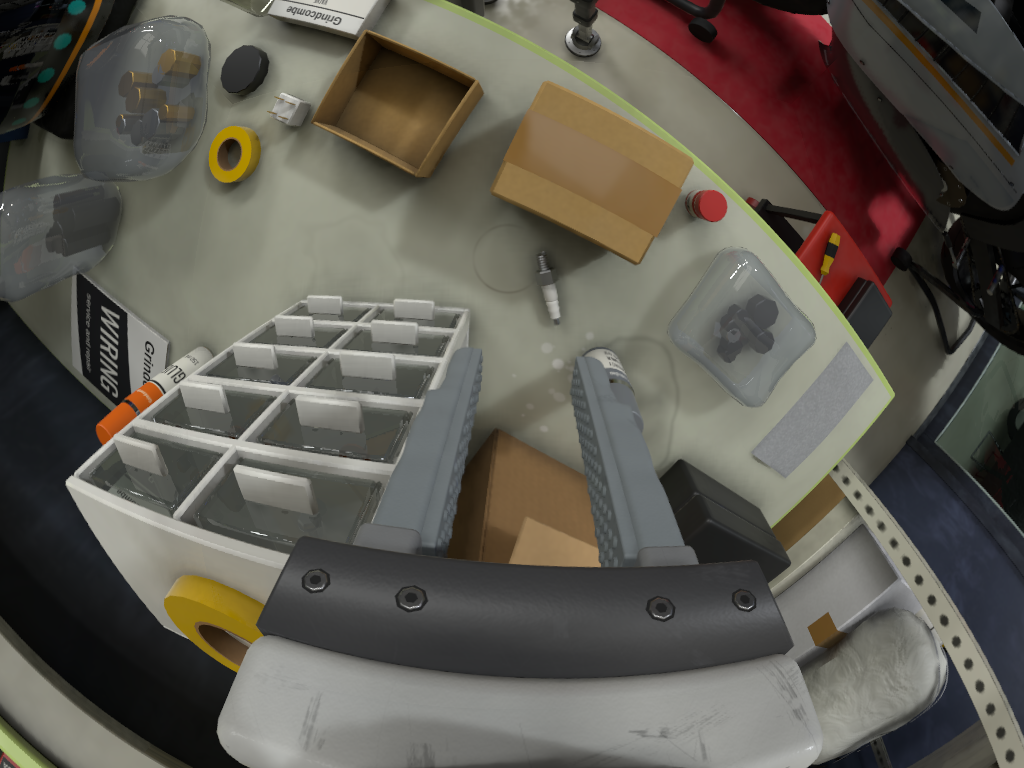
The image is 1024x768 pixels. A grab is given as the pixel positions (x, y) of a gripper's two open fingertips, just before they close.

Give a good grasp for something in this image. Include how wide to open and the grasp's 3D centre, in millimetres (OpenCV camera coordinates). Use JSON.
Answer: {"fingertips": [[233, 103], [262, 39]], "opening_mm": 78, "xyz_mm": [-286, -338, 291]}

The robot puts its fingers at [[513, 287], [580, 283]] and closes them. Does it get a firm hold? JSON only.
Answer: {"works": true}

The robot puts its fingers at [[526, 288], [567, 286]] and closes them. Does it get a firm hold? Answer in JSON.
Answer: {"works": true}

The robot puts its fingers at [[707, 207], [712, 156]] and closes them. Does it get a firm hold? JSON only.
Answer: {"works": false, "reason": "finger_hits_object"}

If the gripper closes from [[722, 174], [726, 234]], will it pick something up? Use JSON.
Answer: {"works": false, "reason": "slips"}

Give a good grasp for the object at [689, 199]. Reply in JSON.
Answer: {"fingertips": [[697, 229], [702, 179]]}

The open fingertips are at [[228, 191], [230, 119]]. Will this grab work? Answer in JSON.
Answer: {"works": true}

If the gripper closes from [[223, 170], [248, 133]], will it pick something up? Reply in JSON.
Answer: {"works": false, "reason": "too_narrow"}

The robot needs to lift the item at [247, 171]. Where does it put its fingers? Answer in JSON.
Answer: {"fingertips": [[233, 190], [242, 117]]}

